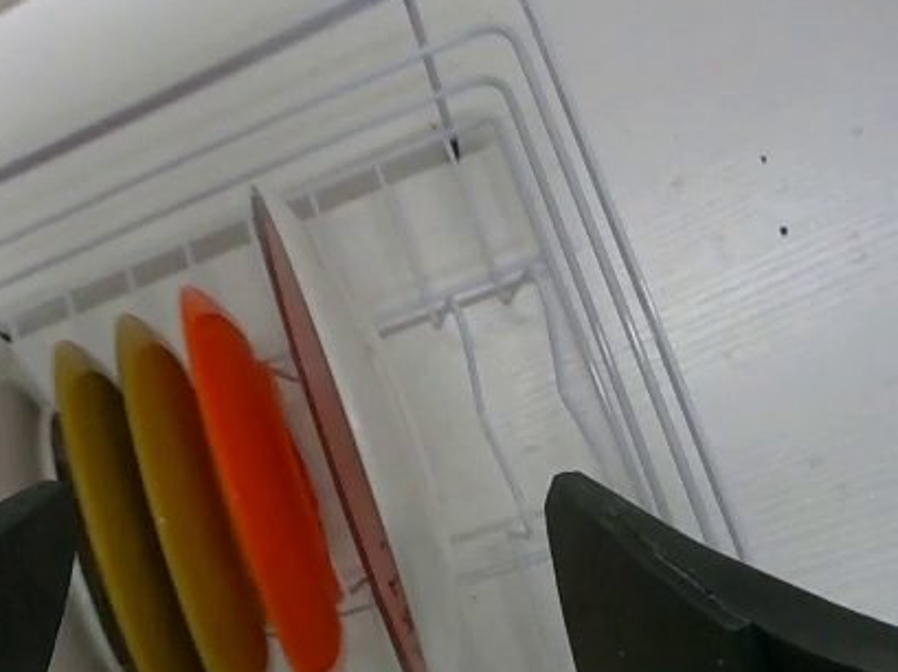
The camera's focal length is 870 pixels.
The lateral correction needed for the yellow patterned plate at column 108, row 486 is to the left.
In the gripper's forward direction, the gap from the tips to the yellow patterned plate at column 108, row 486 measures 52 mm.
